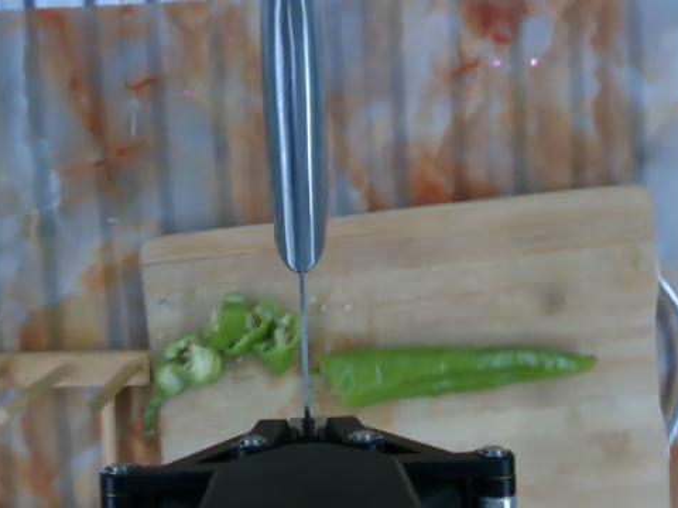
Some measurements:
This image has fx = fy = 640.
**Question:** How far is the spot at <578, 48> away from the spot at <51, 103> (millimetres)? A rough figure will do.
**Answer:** approximately 353 mm

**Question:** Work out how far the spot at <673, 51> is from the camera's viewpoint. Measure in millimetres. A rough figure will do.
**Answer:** approximately 440 mm

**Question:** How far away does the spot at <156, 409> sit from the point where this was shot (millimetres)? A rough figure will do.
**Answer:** approximately 416 mm

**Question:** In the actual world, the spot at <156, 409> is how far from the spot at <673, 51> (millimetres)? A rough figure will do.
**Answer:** approximately 420 mm

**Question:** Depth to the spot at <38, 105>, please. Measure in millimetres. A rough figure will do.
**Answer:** approximately 420 mm

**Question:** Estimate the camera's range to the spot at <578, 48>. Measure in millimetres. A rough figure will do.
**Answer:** approximately 437 mm

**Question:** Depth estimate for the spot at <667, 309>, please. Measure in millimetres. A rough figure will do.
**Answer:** approximately 447 mm

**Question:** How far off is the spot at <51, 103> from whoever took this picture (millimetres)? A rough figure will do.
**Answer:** approximately 421 mm

